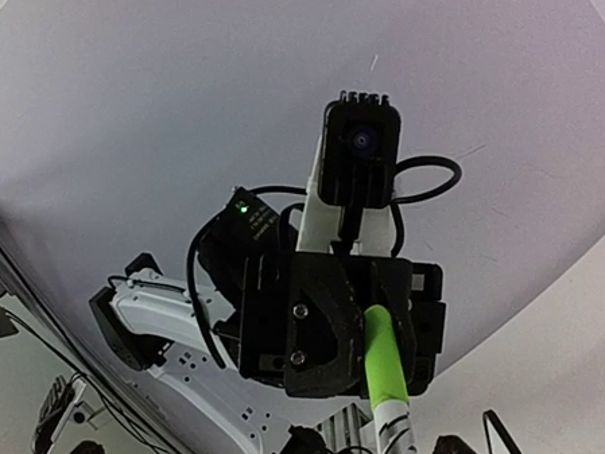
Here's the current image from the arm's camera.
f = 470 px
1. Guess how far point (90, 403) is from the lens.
about 79.1 cm
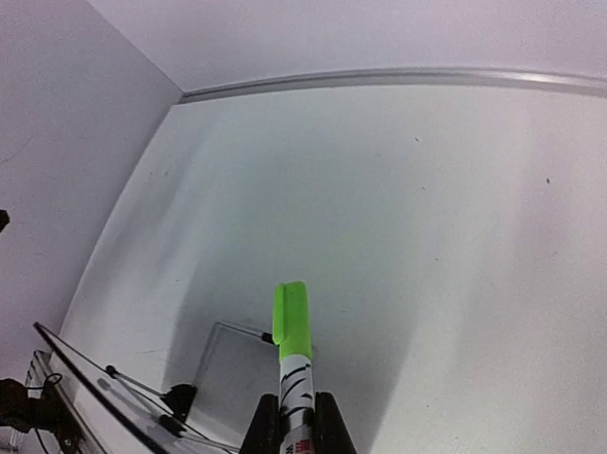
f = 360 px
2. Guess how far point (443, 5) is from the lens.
about 37.0 cm
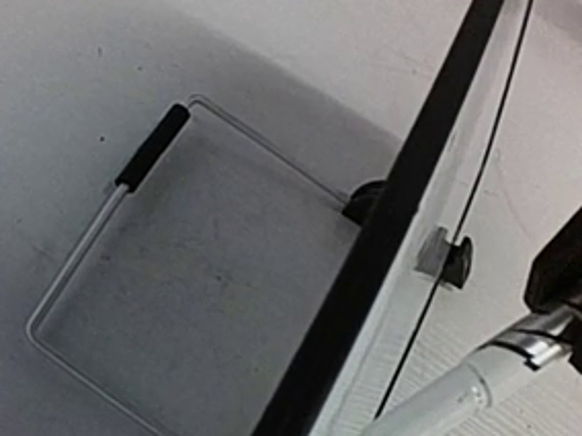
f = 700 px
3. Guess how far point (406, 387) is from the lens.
about 32.8 cm
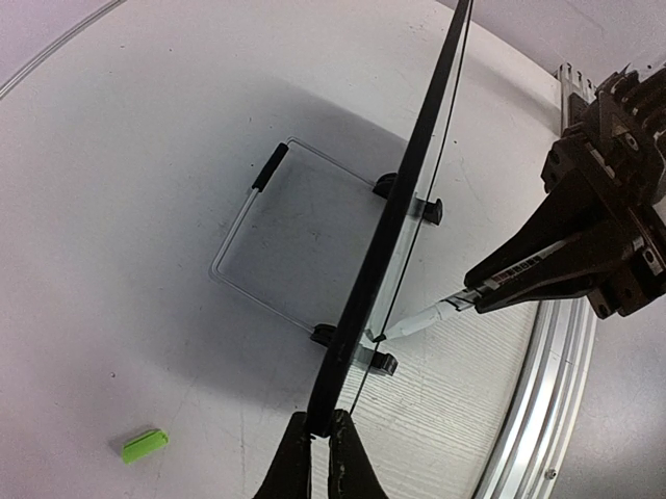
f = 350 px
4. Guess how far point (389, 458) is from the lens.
about 25.6 cm
